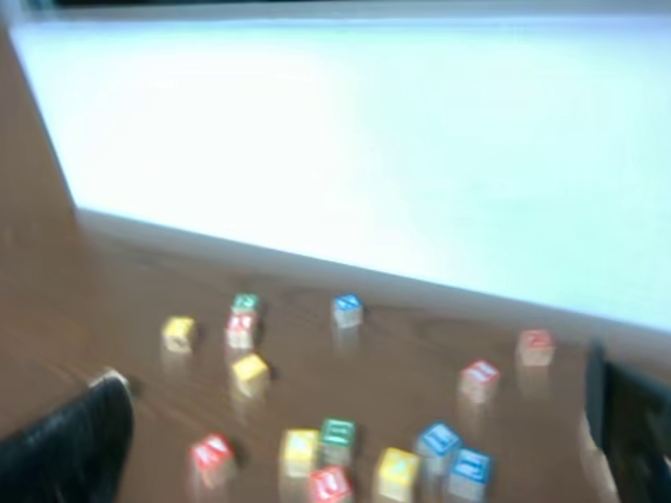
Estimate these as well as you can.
between the spot at pixel [450, 296] and the spot at pixel [112, 115] which is further from camera The spot at pixel [112, 115].
Which is nearer to the camera, would you say: the spot at pixel [612, 398] or the spot at pixel [308, 383]? The spot at pixel [612, 398].
Give me the range from the camera to the spot at pixel [522, 97]. 19.3in.
I'm trying to figure out if the spot at pixel [439, 281] or the spot at pixel [49, 203] is closer to the camera. Which? The spot at pixel [439, 281].
